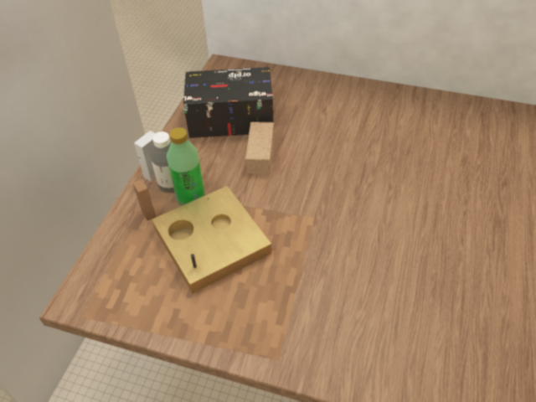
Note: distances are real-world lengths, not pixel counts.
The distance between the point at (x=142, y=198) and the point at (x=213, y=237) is 0.15 m.
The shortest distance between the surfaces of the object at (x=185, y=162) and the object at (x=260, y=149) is 0.10 m.
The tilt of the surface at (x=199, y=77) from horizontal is 0 deg.
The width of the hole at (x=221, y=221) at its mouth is 0.04 m.
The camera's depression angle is 49 deg.
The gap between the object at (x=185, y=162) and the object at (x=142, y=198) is 0.05 m.
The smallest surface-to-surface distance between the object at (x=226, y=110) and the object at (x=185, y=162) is 0.15 m.
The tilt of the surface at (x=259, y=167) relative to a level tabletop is 90 deg.
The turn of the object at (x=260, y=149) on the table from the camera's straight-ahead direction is 6 deg.
